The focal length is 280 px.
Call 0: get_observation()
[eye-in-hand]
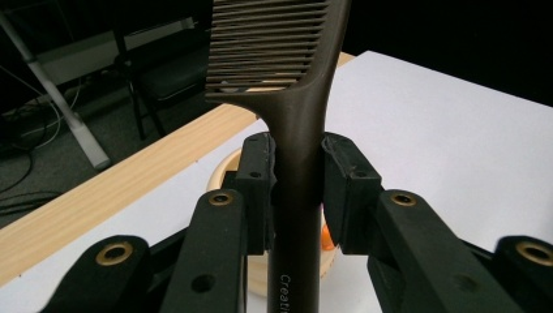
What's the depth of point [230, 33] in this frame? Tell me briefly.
Approximately 101 millimetres.

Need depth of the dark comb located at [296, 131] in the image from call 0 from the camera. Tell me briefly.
It's about 96 millimetres away.

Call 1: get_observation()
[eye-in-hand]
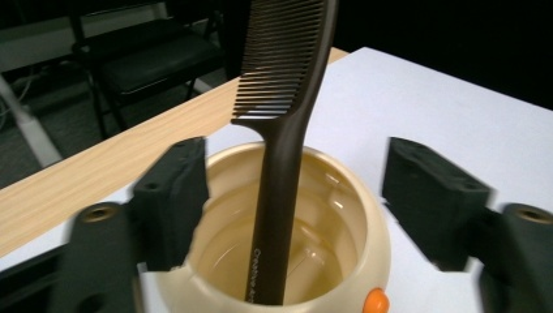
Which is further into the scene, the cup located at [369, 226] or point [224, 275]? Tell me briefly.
Looks like point [224, 275].

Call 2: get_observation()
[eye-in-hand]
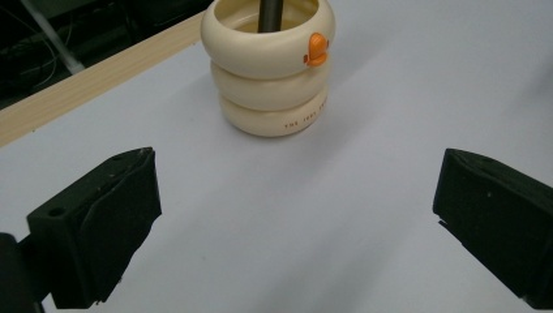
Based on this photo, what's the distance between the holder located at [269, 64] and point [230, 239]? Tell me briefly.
Looks like 127 millimetres.

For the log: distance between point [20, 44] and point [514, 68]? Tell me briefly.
2143 millimetres

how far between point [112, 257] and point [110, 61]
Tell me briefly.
They're about 400 millimetres apart.

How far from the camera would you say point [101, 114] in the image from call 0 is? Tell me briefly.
I'd say 1589 millimetres.

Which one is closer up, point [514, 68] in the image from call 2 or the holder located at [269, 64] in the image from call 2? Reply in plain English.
Going with the holder located at [269, 64] in the image from call 2.

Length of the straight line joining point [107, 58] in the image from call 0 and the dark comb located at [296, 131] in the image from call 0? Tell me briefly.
It's about 1661 millimetres.

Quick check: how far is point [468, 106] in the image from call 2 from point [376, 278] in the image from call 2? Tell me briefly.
About 196 millimetres.

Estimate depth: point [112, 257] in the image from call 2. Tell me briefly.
It's about 69 millimetres away.

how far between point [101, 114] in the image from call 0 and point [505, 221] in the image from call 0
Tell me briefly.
Somewhere around 1815 millimetres.

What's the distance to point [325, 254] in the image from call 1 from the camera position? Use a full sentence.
Point [325, 254] in the image from call 1 sits about 193 millimetres away.

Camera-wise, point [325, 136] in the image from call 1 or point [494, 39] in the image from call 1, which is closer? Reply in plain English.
Point [325, 136] in the image from call 1, by the look of it.

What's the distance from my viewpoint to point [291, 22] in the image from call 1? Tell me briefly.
Roughly 121 millimetres from the viewpoint.

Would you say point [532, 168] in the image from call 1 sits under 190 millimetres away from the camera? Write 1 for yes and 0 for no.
0

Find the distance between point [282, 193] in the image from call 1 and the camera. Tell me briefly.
Approximately 103 millimetres.

